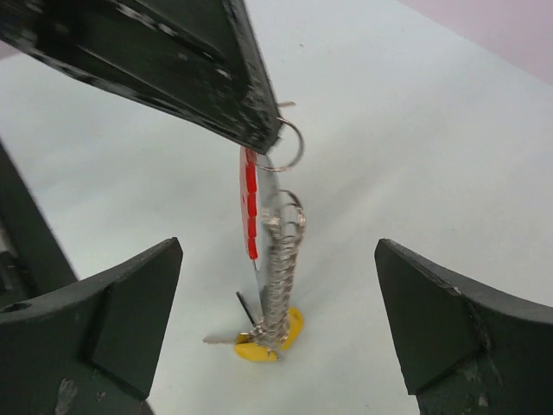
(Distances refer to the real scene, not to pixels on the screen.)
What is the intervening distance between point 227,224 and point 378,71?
36.2 cm

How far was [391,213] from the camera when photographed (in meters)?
0.38

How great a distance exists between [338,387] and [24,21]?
0.30m

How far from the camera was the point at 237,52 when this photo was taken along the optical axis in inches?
4.43

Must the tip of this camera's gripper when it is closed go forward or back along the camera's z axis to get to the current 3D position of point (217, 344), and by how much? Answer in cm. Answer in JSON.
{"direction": "forward", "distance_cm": 14.2}

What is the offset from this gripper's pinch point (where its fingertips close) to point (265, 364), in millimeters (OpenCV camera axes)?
(-11, 114, 136)

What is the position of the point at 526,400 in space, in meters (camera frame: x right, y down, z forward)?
(0.047, 0.036, 0.064)

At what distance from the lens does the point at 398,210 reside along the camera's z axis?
387 mm

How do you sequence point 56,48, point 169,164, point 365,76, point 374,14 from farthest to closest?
point 374,14
point 365,76
point 169,164
point 56,48

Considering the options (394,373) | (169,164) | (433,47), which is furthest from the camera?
(433,47)

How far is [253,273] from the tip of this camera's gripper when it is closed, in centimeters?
18.8

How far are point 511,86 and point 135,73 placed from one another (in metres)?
0.62

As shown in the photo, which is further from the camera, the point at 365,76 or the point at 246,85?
the point at 365,76

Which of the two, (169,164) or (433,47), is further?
(433,47)

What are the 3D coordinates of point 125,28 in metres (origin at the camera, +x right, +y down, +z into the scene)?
(-0.049, -0.057, 0.106)

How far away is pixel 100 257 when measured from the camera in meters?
0.33

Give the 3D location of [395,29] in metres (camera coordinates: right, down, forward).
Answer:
(0.209, -0.327, 0.610)

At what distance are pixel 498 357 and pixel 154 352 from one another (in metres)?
0.11

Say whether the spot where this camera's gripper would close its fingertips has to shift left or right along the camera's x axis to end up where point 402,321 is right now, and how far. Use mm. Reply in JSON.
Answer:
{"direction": "right", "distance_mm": 45}

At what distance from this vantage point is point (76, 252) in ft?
1.08

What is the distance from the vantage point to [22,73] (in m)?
0.47

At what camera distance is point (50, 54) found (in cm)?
10.0

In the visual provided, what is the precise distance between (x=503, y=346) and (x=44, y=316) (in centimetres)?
9.4

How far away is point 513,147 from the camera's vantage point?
1.508ft

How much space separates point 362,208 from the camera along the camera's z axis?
384 mm

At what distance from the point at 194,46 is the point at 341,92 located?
422 millimetres

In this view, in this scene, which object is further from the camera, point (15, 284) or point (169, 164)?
point (169, 164)
